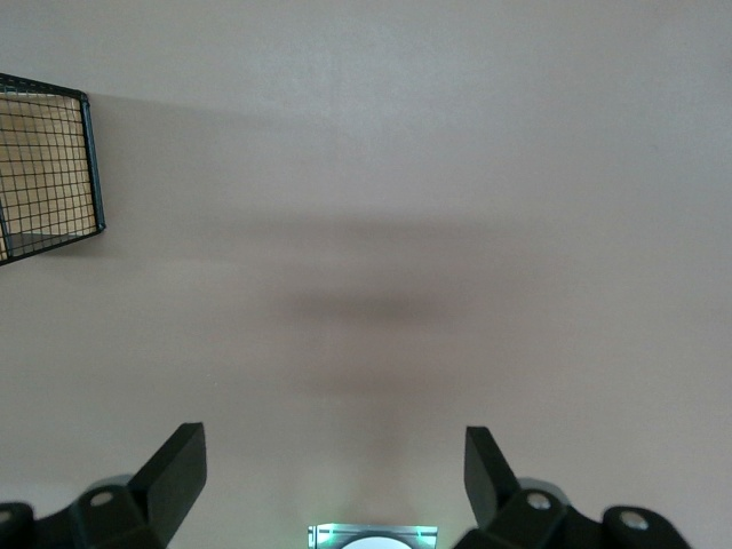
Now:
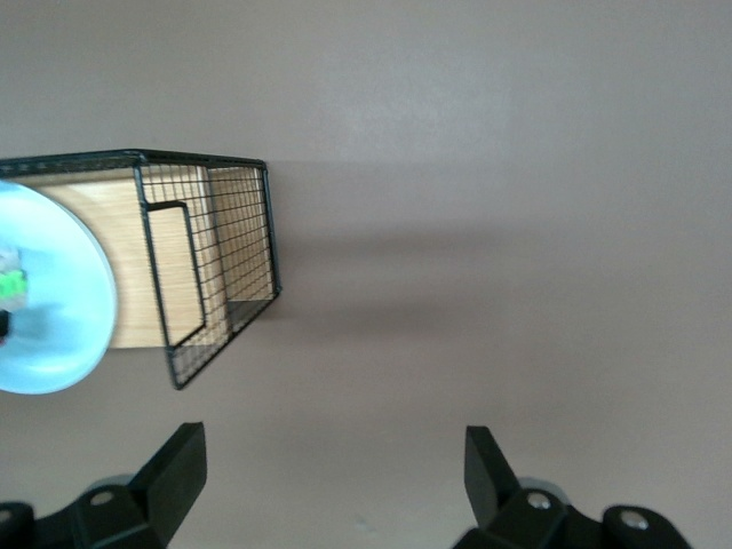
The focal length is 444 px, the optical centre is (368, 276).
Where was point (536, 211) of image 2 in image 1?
[354, 173]
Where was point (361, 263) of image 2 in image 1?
[186, 208]
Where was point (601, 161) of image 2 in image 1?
[413, 132]
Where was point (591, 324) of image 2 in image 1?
[402, 285]
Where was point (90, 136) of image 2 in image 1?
out of view
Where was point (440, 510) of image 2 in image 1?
[261, 453]
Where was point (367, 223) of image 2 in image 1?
[192, 168]
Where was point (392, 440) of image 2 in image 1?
[216, 384]
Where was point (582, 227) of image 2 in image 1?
[395, 193]
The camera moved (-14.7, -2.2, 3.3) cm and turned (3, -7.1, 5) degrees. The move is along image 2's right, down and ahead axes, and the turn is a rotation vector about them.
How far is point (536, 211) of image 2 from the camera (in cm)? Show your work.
Match in image 1: (354, 173)
Lens distortion: small
Corrected for the turn = (354, 173) rotated by (-3, 7.1, -5) degrees = (401, 196)
Parallax in x = 401 - 536 = -135 px
Pixels from centre = 401 - 368 = 33 px
Depth = (focal length * move right - pixels from centre * move ahead) / parallax = (444 * (-14.7) - 33 * 3.3) / (-135) = (-6526.8 - 108.9) / (-135) = -6635.7 / (-135) = 49.2 cm
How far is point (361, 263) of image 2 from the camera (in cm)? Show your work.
Match in image 1: (186, 208)
Lens distortion: small
Corrected for the turn = (186, 208) rotated by (-3, 7.1, -5) degrees = (244, 247)
Parallax in x = 244 - 361 = -117 px
Pixels from centre = 244 - 368 = -124 px
Depth = (focal length * move right - pixels from centre * move ahead) / parallax = (444 * (-14.7) - (-124) * 3.3) / (-117) = (-6526.8 - (-409.2)) / (-117) = -6117.6 / (-117) = 52.3 cm
